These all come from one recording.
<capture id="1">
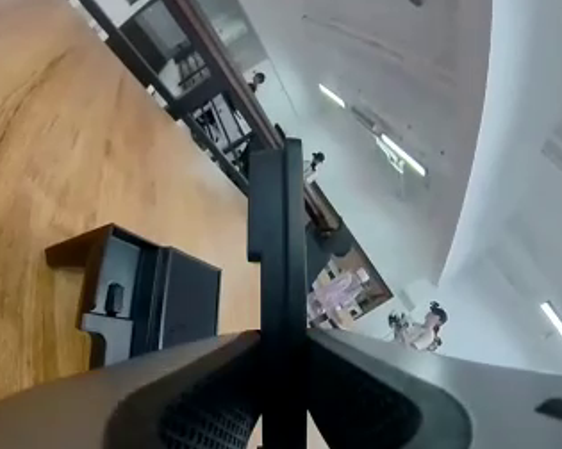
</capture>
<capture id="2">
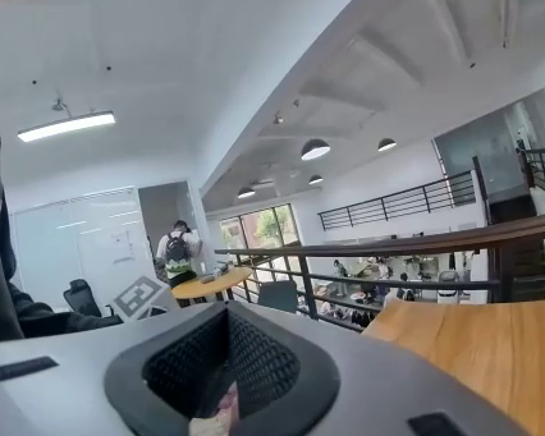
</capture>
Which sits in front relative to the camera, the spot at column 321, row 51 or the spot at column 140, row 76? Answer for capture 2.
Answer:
spot at column 321, row 51
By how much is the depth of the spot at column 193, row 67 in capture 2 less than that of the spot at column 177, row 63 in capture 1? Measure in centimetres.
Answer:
305.1
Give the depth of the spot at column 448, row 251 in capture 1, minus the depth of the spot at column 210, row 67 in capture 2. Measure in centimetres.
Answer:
87.4
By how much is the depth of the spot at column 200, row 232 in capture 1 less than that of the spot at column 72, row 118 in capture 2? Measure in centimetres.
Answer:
73.7
